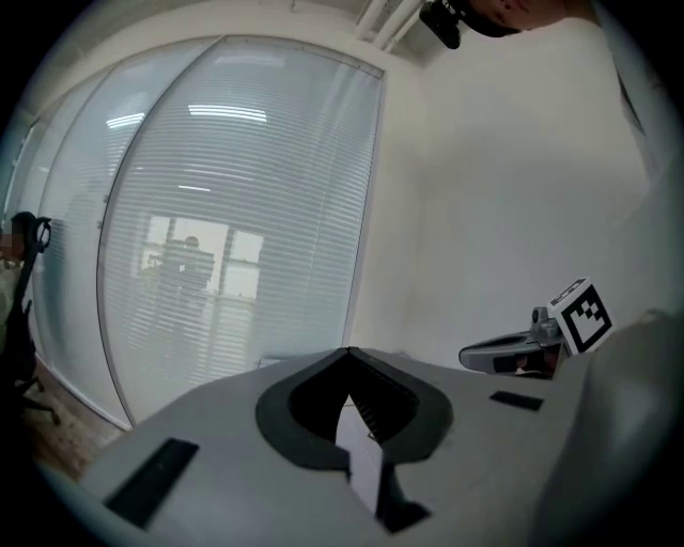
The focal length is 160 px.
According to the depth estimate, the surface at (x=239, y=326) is 44.8cm from the camera.
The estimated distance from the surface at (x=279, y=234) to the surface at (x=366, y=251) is 30.2cm.
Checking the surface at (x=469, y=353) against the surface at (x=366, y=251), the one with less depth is the surface at (x=469, y=353).
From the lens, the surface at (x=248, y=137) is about 41.7cm away.
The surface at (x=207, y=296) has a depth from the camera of 41.3cm.
